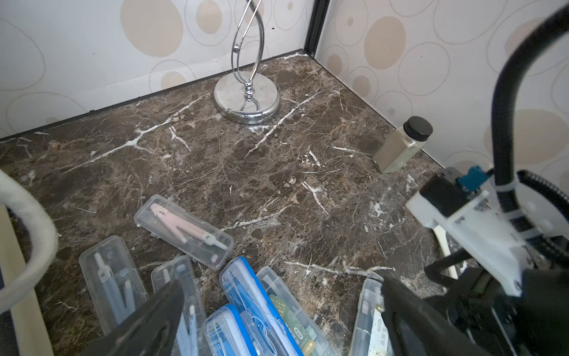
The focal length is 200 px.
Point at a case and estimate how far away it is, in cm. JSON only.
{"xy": [198, 239], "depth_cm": 27.6}
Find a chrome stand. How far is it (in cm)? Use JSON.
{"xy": [247, 105], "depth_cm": 41.0}
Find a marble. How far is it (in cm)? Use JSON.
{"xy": [285, 182], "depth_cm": 35.7}
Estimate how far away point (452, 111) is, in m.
0.441
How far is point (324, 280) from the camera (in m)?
0.286
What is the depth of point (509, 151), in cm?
12.9
